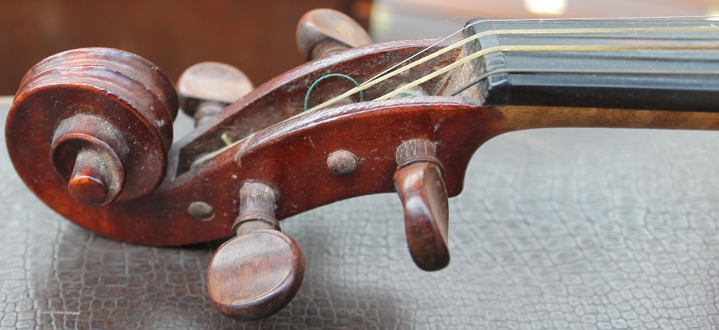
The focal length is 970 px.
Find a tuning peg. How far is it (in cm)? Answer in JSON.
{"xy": [256, 262], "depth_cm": 21.5}
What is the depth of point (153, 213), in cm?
25.4
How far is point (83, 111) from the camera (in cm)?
23.0
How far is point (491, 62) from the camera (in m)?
0.218
